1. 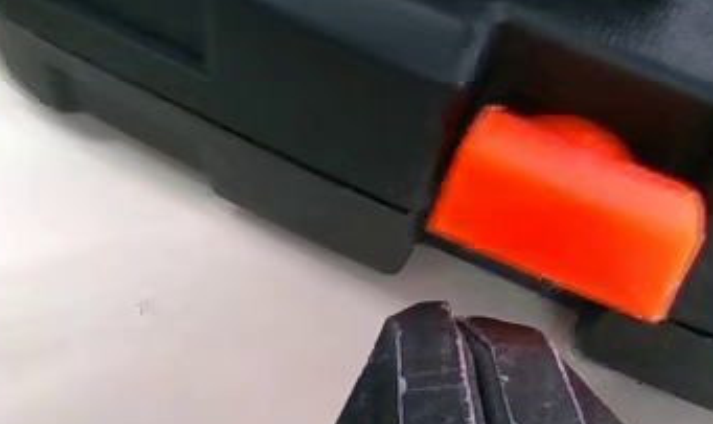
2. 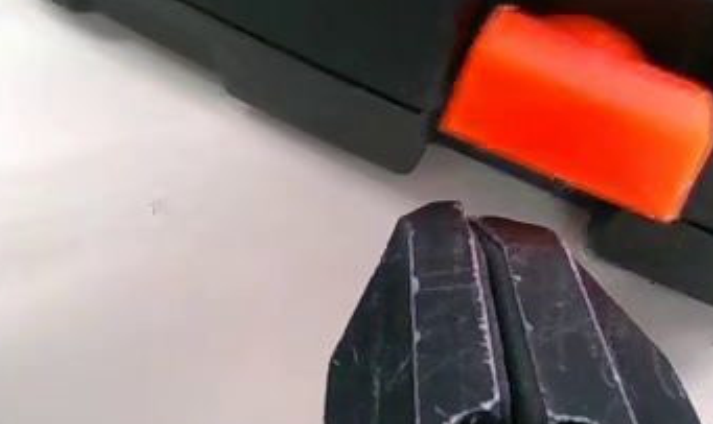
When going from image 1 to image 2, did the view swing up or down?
down
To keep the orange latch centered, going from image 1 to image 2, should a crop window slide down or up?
up
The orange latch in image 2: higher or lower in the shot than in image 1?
higher
